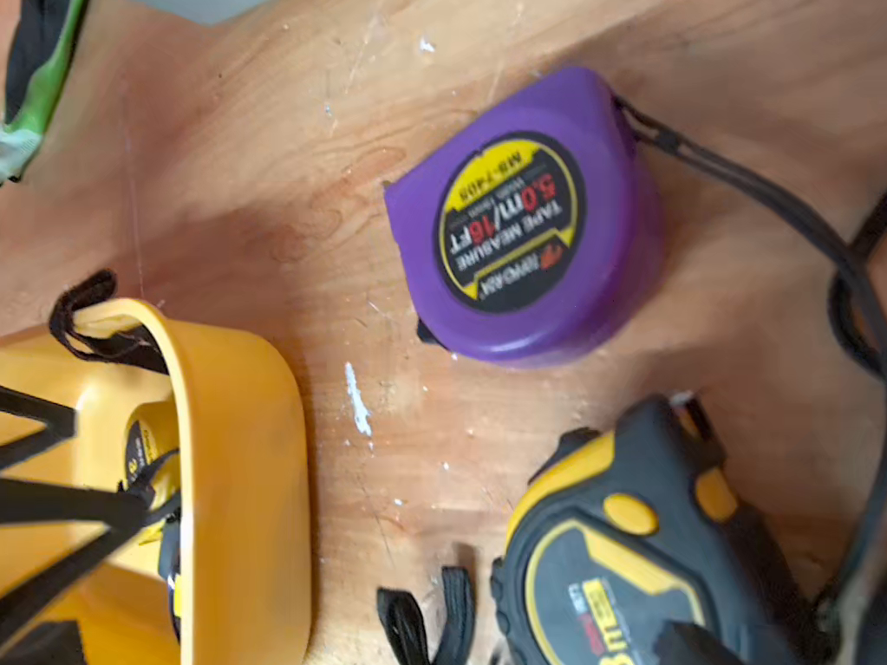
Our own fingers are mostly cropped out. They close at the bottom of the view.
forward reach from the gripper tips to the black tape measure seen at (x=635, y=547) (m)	0.029
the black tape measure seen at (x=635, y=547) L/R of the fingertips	right
